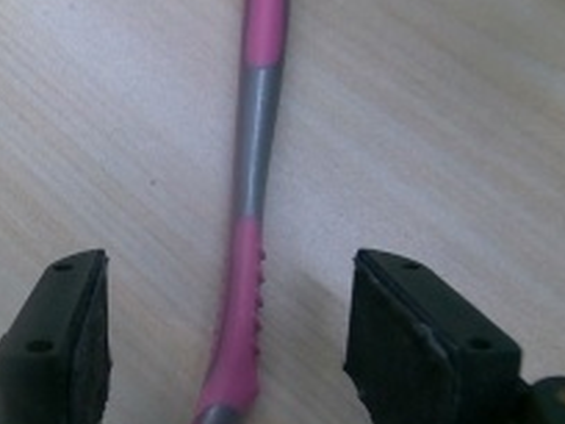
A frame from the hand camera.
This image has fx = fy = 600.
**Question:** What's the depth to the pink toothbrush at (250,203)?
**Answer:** approx. 5.2 in

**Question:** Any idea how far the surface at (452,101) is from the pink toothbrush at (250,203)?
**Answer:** approx. 2.0 in

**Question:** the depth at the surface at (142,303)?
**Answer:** approx. 5.0 in

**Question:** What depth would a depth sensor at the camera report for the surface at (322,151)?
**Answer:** approx. 5.4 in

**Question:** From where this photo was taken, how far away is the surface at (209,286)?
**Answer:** approx. 5.1 in

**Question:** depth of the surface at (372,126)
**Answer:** approx. 5.5 in

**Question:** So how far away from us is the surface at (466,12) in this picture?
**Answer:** approx. 5.7 in

